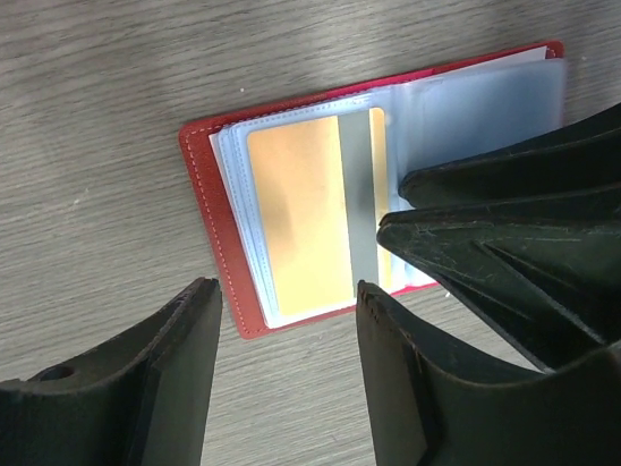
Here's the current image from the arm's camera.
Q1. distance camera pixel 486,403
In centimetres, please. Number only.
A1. 5.1

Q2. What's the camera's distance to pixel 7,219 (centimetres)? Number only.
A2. 16.4

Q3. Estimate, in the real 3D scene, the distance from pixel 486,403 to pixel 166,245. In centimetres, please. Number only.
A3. 15.6

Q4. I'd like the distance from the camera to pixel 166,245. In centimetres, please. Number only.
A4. 18.4

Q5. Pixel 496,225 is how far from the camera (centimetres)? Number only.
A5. 14.1

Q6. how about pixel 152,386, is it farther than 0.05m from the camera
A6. yes

